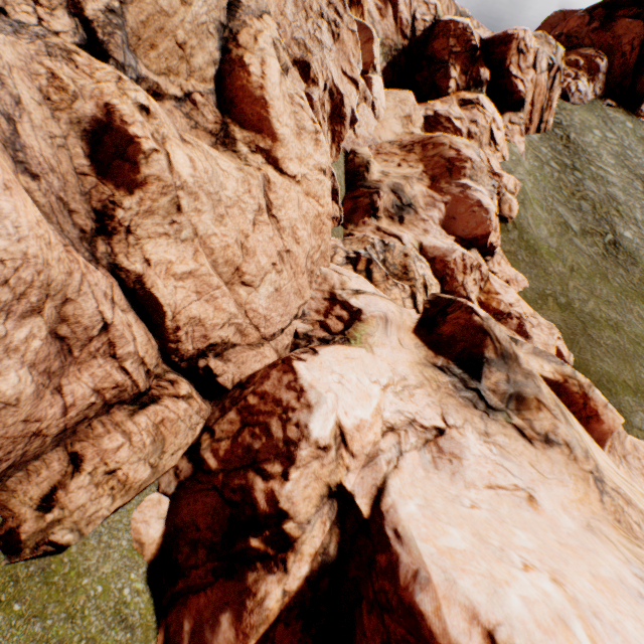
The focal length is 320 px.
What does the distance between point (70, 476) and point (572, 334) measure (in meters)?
19.7

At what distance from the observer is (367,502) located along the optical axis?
5.40 metres

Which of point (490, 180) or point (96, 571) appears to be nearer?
point (96, 571)

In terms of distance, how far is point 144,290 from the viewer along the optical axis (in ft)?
18.5

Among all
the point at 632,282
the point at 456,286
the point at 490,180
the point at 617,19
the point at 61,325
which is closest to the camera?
the point at 61,325

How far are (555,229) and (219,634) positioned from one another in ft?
78.6

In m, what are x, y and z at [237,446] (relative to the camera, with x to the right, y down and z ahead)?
(-1.48, 2.19, 5.66)

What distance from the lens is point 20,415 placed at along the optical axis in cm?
407

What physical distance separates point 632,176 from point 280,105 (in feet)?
106

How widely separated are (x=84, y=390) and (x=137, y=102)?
15.2 feet

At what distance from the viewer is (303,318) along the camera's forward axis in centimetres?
870

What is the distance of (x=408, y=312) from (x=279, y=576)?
7886 mm

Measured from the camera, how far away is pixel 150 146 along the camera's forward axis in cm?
511

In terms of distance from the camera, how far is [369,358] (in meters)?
7.93

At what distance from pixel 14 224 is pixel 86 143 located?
2335mm

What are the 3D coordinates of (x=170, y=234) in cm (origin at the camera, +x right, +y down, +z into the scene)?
(-276, -158, 586)

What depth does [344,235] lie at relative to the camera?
1264 centimetres

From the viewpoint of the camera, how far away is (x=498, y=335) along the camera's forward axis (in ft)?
32.1

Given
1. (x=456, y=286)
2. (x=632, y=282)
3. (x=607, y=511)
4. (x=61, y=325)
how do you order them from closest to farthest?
1. (x=61, y=325)
2. (x=607, y=511)
3. (x=456, y=286)
4. (x=632, y=282)

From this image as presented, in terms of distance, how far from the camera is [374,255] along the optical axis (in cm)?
1111

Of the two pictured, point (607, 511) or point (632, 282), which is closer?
point (607, 511)

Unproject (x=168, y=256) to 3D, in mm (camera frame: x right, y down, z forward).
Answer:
(-2804, -1204, 5883)

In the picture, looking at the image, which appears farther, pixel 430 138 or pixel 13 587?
pixel 430 138
